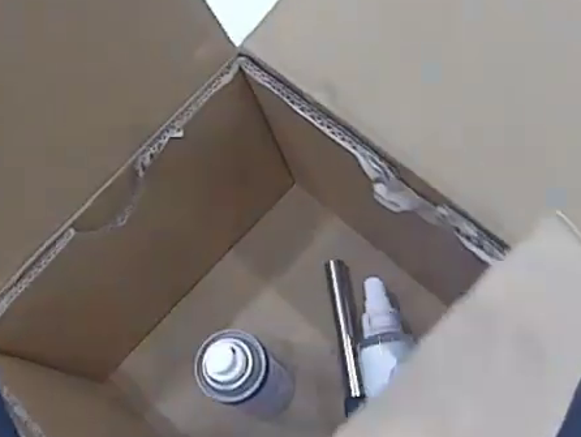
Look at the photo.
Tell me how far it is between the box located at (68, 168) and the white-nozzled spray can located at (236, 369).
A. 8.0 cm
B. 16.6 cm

B

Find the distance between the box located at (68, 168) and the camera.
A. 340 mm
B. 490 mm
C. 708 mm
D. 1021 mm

A

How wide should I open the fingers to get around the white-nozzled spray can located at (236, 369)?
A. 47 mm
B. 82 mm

A

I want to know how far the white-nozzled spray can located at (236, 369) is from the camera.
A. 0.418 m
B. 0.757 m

A

